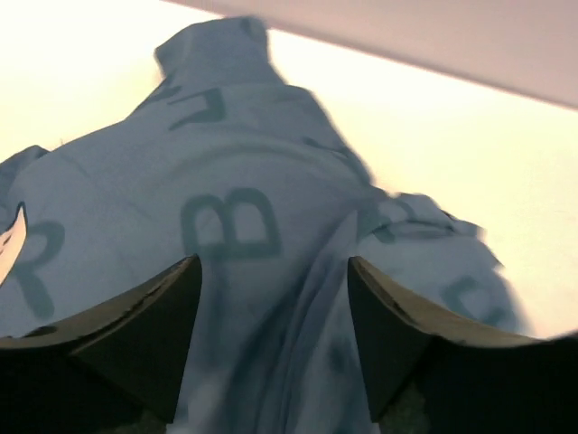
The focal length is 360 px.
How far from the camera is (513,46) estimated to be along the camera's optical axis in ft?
1.337

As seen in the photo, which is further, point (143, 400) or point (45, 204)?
point (45, 204)

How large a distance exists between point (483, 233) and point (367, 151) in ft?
0.593

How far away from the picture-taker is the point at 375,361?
104 mm

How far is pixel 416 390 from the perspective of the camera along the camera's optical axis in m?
0.071

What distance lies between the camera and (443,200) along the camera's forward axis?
17.10 inches

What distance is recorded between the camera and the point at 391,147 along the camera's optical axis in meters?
0.434

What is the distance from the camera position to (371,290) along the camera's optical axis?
0.350ft

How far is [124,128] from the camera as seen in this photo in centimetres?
26.0

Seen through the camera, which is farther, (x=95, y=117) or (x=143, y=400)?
(x=95, y=117)

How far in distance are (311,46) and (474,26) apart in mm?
183

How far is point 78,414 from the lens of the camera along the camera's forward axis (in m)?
0.065

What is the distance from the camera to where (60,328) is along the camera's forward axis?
0.253 feet

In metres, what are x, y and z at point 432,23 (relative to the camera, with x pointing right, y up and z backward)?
(0.162, 0.220, -0.390)

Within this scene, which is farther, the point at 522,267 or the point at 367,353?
the point at 522,267

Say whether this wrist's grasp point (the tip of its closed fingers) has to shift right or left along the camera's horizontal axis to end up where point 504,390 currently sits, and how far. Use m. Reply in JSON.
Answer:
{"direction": "right", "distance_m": 0.035}

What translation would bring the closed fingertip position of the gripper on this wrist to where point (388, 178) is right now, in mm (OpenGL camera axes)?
(128, 68, -275)

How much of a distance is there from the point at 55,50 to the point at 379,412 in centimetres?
44.5

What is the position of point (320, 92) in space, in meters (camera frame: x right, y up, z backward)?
(0.041, 0.155, -0.426)

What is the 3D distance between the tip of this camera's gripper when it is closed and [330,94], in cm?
33.3

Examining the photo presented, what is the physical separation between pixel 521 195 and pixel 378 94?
0.235m

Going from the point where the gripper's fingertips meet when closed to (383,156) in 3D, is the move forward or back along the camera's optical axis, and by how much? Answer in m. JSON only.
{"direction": "forward", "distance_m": 0.280}

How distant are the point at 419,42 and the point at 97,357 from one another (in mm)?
471

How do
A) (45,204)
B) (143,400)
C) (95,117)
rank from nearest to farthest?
(143,400) < (45,204) < (95,117)

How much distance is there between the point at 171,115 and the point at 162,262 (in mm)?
122

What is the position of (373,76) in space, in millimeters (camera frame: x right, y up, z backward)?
(110, 184, -447)

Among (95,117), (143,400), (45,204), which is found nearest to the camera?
(143,400)
